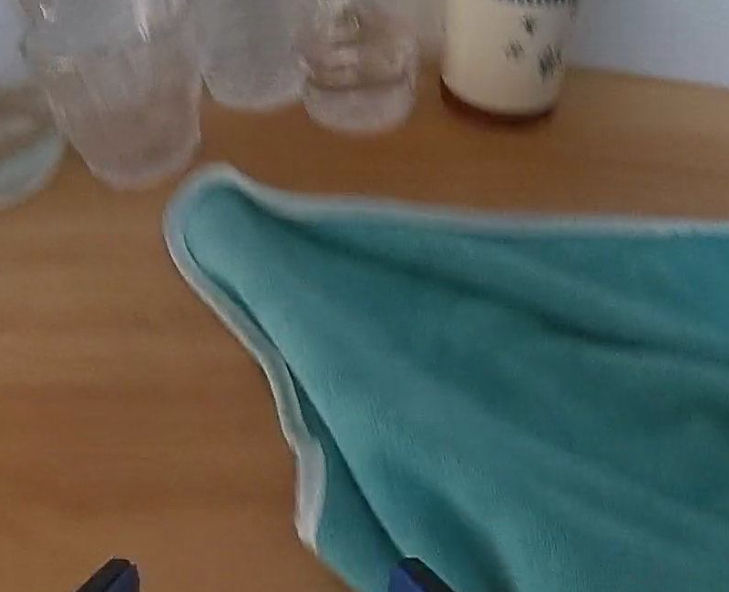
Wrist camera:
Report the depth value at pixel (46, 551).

22 cm

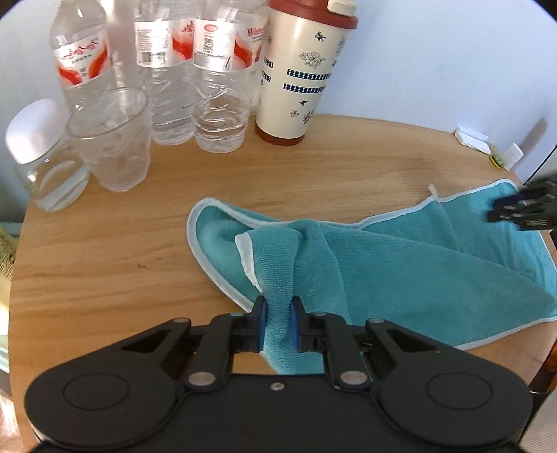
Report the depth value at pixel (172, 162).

27 cm

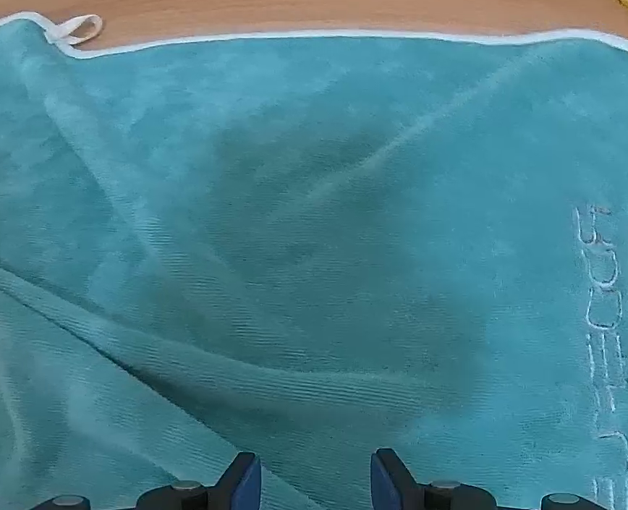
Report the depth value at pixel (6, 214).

23 cm

